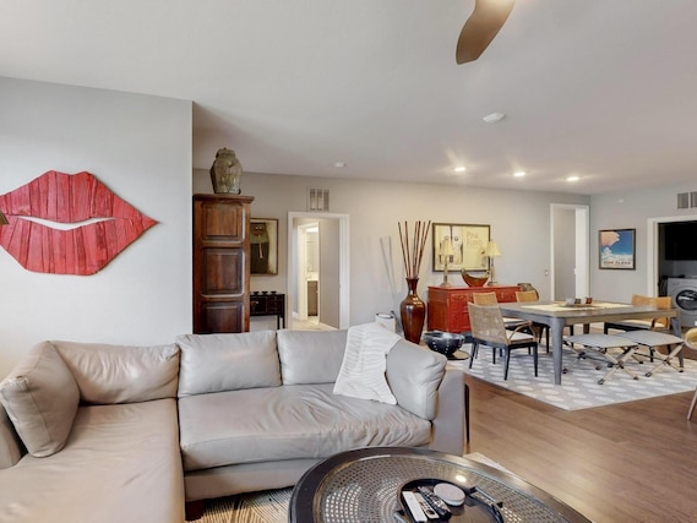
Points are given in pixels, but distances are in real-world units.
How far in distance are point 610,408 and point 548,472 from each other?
4.97ft

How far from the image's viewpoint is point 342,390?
2.74 meters

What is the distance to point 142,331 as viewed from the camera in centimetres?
333

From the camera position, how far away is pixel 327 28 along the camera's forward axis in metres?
2.32

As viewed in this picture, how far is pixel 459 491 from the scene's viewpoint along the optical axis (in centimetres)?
143

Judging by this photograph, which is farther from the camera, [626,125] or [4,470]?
[626,125]

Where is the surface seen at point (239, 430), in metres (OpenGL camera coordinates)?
(-0.54, -0.84, -2.19)

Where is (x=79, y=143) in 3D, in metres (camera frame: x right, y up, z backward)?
(-1.92, 0.84, -3.17)

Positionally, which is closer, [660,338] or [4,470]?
[4,470]

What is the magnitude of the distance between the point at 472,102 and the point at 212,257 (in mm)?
2460

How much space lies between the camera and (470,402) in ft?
12.5

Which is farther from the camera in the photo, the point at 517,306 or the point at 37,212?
the point at 517,306

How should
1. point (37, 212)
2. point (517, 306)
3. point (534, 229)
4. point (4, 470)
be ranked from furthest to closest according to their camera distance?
point (534, 229), point (517, 306), point (37, 212), point (4, 470)

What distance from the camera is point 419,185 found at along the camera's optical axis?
284 inches

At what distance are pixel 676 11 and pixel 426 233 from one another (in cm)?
521

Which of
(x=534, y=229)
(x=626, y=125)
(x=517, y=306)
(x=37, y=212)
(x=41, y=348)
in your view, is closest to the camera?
(x=41, y=348)

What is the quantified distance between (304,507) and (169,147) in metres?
2.87

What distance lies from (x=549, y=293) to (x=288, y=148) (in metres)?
5.79

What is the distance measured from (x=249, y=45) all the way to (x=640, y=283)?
7814mm

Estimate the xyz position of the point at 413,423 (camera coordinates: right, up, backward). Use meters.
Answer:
(0.36, -0.88, -2.39)

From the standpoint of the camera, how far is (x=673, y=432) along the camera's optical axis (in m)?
3.13

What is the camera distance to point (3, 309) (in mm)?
3040

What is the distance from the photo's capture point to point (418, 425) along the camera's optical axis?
2.39 m
